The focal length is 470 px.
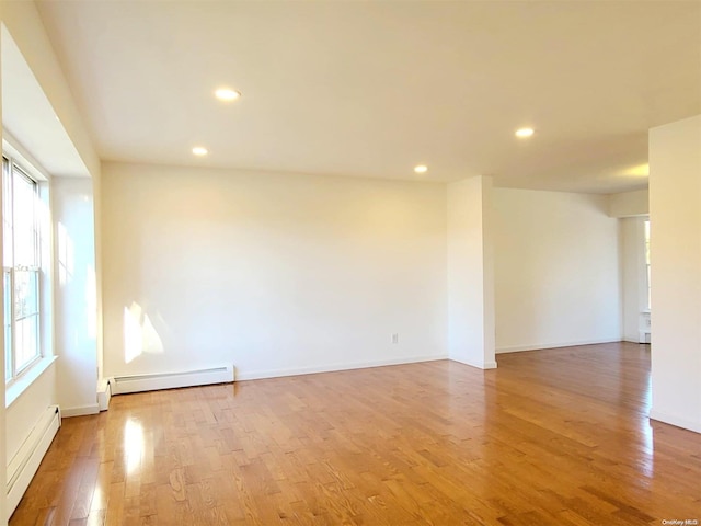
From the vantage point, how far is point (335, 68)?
258 centimetres

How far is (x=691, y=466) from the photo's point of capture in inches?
113

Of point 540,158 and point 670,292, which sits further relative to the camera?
point 540,158

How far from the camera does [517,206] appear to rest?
6.89 metres

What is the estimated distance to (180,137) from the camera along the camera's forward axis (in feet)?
12.9

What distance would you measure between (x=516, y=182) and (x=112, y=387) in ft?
17.7

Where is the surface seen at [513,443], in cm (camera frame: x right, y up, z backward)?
(115, -128, -330)

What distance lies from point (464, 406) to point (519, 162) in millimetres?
2645

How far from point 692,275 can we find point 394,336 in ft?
11.0

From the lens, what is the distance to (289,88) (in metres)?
2.87

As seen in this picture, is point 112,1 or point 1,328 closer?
point 1,328

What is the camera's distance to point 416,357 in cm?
618

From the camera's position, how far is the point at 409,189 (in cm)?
614

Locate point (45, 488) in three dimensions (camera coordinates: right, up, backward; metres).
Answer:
(-1.77, -1.31, -2.71)

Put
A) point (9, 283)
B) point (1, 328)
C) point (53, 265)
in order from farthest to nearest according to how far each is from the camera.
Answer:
point (53, 265) → point (9, 283) → point (1, 328)

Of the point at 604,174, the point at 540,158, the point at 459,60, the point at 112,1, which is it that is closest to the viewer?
the point at 112,1

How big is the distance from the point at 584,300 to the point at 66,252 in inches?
276

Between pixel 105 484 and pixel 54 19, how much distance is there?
8.14 ft

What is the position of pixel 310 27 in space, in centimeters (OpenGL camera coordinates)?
(-18, 108, -215)

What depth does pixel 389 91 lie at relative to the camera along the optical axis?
293cm

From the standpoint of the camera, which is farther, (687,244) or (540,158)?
(540,158)

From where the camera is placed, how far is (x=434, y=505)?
2.46 meters

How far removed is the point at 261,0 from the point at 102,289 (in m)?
3.83
